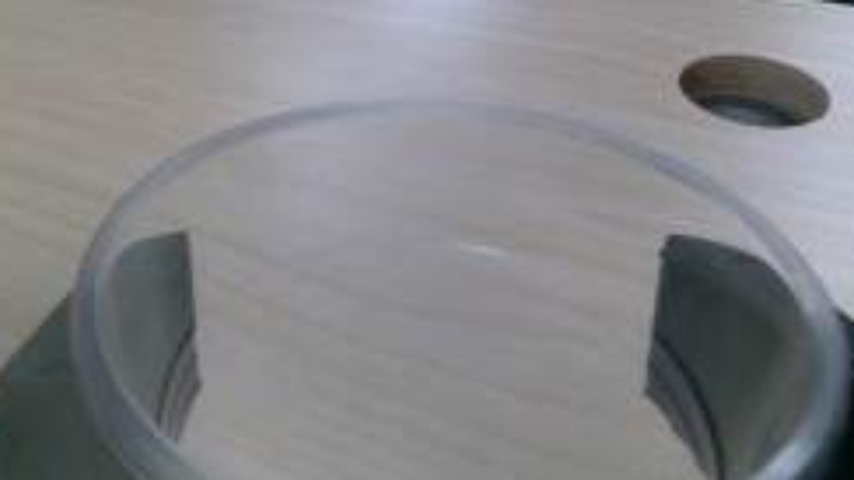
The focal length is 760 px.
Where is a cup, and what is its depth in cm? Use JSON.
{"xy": [418, 436], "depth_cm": 18.4}
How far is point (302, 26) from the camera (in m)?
0.323
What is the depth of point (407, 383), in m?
0.195
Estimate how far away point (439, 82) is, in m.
0.284
